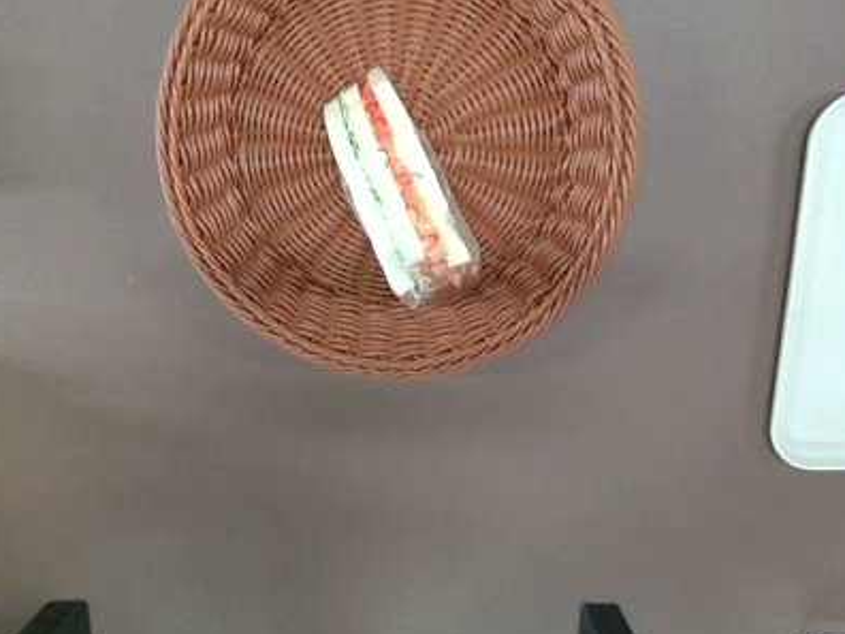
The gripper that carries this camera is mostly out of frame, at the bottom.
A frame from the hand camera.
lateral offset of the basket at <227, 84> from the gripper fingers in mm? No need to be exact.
99 to the left
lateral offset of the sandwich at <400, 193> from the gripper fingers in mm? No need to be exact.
13 to the right
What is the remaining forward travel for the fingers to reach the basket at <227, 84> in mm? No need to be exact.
402
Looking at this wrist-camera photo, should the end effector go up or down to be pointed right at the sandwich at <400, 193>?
up
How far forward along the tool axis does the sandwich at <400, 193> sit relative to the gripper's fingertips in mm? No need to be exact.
329
